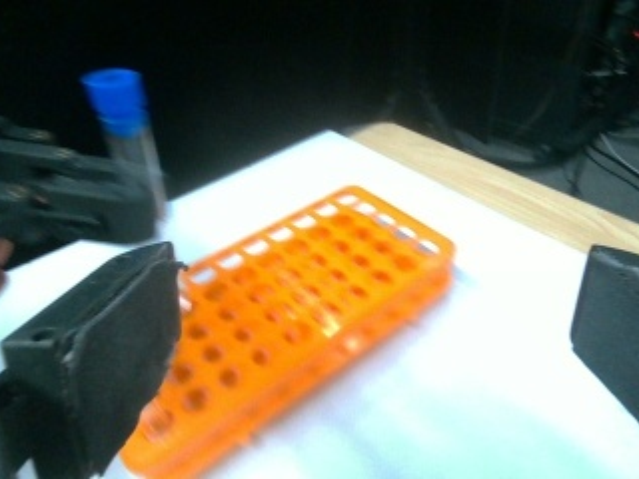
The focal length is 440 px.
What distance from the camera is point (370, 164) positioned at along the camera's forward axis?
0.500m

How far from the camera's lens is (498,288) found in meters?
0.335

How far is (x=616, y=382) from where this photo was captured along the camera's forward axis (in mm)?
76

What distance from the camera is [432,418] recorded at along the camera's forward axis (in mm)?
263

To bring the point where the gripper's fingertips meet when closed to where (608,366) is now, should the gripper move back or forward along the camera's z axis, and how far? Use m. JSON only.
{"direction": "back", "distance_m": 0.034}

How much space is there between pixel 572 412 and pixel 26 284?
453 mm

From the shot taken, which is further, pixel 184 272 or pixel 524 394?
pixel 184 272

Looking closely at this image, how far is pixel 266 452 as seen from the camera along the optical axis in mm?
260

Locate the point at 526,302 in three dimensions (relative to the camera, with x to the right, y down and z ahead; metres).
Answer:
(0.155, 0.047, 0.320)

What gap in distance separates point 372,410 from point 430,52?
4.615 ft

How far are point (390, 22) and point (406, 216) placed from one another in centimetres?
126.8

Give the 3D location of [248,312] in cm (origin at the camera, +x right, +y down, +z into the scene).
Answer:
(-4.6, 4.7, 28.2)

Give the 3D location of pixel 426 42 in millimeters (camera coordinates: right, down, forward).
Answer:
(352, -646, 1410)

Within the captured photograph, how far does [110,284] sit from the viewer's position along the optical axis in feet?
0.234

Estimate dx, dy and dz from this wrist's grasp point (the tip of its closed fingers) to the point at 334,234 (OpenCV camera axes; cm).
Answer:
(0.0, -1.0, 22.1)

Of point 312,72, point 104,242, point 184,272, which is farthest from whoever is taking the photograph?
point 312,72

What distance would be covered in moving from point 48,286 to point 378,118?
4.342 feet

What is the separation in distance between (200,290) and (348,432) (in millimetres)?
135

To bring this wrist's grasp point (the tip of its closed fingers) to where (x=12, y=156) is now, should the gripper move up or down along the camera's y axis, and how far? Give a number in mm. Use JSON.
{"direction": "up", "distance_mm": 41}

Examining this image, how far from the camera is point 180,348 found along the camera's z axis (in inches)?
10.48

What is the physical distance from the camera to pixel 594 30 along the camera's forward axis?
4.054 ft

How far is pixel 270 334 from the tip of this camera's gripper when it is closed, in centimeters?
16.9

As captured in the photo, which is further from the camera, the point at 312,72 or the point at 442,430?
the point at 312,72

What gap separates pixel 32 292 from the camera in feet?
1.304

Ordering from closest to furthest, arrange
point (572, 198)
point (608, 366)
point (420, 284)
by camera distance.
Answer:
1. point (608, 366)
2. point (420, 284)
3. point (572, 198)

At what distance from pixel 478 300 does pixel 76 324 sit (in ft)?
1.020
